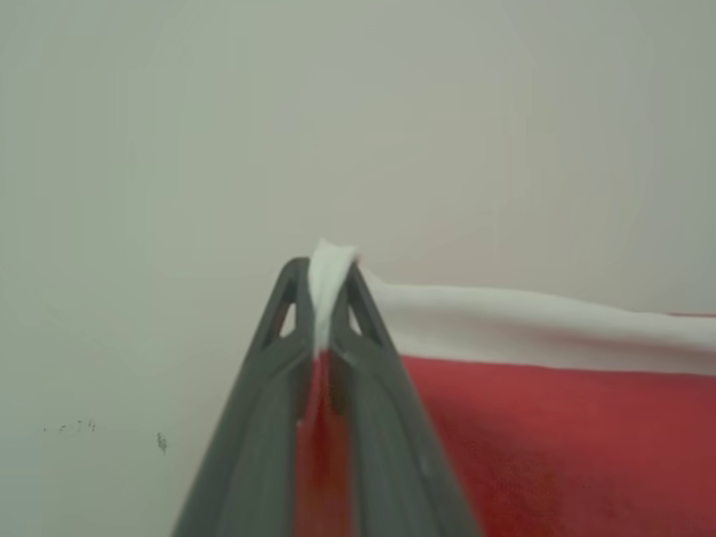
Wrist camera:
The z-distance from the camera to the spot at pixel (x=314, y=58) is 271 mm.
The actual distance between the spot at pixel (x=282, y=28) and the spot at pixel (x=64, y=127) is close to 132 mm.
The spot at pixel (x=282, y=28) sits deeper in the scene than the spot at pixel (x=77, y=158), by 70 mm.
